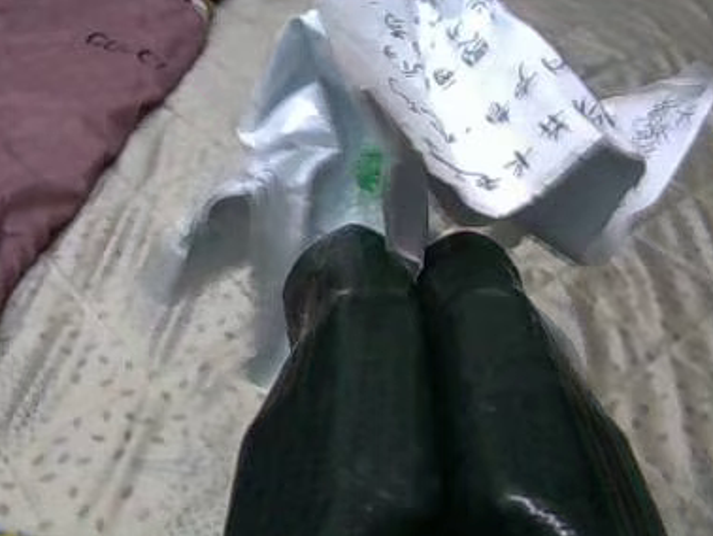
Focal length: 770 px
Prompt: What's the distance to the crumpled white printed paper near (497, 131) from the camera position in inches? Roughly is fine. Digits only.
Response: 4

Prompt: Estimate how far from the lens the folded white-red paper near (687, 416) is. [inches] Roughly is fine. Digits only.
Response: Not in view.

